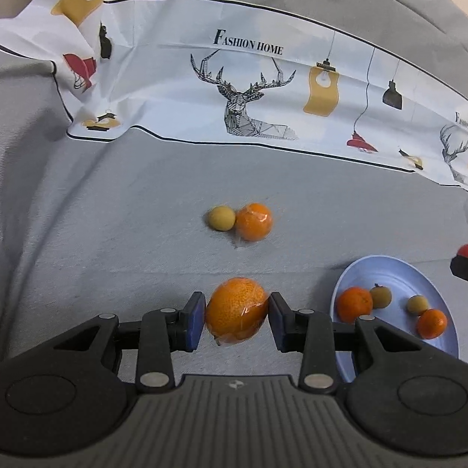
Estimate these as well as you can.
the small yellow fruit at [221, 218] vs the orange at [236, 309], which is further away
The small yellow fruit

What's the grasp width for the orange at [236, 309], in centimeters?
Roughly 3.6cm

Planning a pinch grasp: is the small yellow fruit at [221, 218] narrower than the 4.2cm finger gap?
Yes

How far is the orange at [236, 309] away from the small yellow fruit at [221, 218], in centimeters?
Roughly 16.2cm

